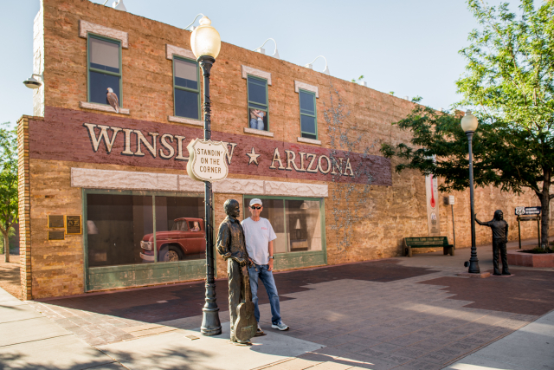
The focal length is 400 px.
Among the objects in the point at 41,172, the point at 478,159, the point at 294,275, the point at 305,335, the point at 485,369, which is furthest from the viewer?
the point at 478,159

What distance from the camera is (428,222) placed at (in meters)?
20.3

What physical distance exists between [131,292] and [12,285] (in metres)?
4.42

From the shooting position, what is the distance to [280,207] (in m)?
14.1

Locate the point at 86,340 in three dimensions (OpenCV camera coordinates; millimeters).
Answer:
(-2737, 2222, 5805)

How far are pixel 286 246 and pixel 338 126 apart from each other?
5.44 m

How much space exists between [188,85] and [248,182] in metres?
3.52

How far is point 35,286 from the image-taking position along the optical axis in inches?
360

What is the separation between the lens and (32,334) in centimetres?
617

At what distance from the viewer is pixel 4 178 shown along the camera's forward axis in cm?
1992

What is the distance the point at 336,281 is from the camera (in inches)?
444

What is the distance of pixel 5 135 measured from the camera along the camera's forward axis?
2120 centimetres

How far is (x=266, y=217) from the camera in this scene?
13.5 metres

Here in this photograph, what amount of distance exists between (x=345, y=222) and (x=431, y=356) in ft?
37.3

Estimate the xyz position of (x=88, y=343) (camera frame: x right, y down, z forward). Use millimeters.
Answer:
(-2618, 2203, 5629)

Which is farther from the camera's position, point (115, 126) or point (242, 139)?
point (242, 139)

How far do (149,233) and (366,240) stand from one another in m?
9.41

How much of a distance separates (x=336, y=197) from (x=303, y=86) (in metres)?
4.46

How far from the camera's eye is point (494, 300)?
26.2 feet

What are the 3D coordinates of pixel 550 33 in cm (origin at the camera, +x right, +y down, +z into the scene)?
(859, -475, 1269)

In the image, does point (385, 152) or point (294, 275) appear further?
point (385, 152)

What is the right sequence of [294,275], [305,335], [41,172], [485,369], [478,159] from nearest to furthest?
1. [485,369]
2. [305,335]
3. [41,172]
4. [294,275]
5. [478,159]

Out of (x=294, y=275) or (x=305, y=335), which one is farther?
(x=294, y=275)
